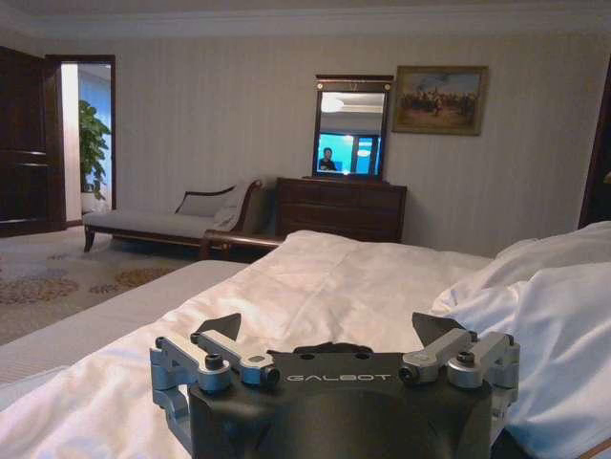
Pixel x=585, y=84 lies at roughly 3.1 meters from the camera.
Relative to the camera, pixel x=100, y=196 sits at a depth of 5.1 meters.
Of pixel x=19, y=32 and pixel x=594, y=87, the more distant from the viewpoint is pixel x=19, y=32.
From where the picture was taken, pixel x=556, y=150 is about 3.2 meters away.
